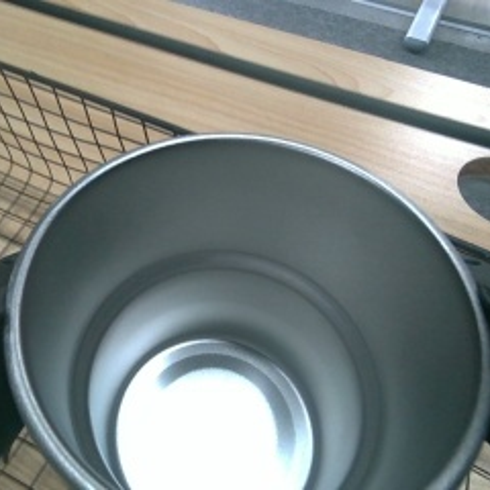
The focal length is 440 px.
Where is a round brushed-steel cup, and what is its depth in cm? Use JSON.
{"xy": [248, 352], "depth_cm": 12.7}
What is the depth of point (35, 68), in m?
0.296
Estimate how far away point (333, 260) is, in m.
0.103
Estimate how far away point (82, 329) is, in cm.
9.5
